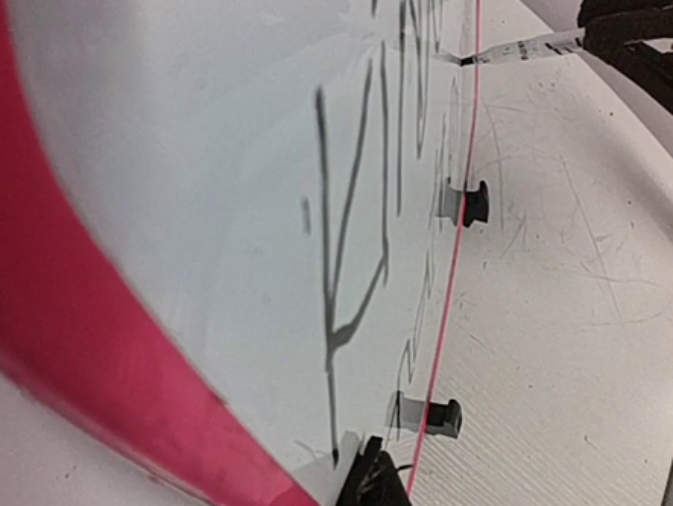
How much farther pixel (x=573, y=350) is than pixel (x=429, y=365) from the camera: 5.8 cm.
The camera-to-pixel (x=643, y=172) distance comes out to 54.9 cm.
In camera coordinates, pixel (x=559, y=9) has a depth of 62.3 cm.
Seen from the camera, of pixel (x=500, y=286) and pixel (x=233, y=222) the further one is pixel (x=500, y=286).
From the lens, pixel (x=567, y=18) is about 62.6 cm away.
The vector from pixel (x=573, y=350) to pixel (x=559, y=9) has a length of 50.5 cm.
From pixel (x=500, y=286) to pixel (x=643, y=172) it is 33.9 cm.
